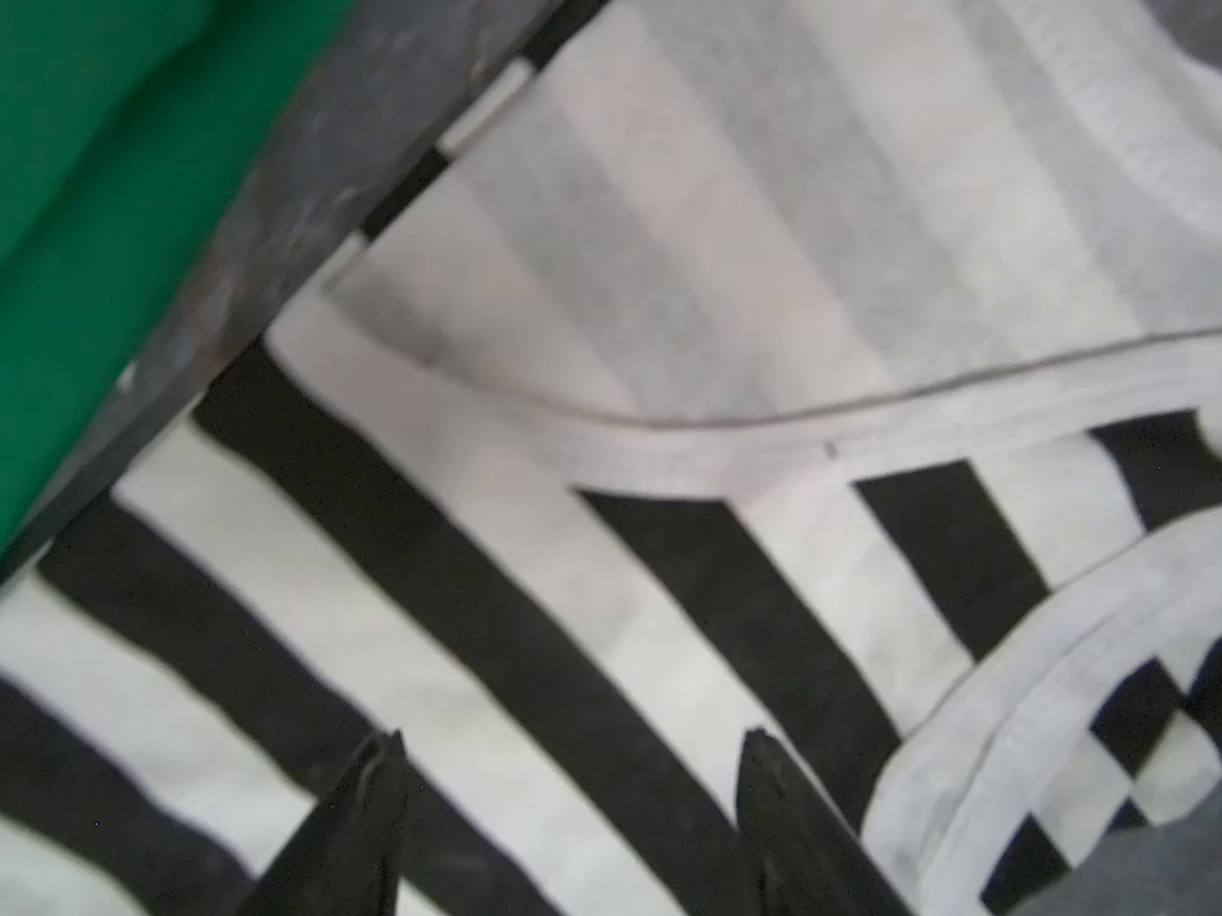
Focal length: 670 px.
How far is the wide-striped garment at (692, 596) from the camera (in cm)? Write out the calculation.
True size ≈ 18.8 cm
Endpoints: (334, 259), (1017, 903)
Size in pixels = √((1017 - 334)² + (903 - 259)²) = 939 px
Depth = focal length × true size / size in pixels = 670 × 18.8 / 939 = 13.4 cm
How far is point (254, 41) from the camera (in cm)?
10.3
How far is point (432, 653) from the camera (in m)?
0.13
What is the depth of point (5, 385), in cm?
11.4
